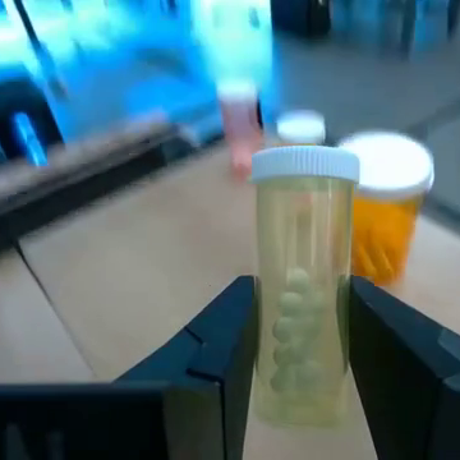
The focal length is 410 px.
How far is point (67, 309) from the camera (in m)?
0.210
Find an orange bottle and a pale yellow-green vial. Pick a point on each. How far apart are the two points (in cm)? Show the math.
Orange bottle: pixel (387, 217), depth: about 18.4 cm
Pale yellow-green vial: pixel (304, 257), depth: about 9.6 cm
Gap across the image: about 4.6 cm
Depth gap = 18.4 - 9.6 = 8.8 cm
Distance = sqrt(gap across the image^2 + depth gap^2) = sqrt(4.6^2 + 8.8^2) = 9.9 cm
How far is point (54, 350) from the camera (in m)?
0.361
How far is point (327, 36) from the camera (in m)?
3.264
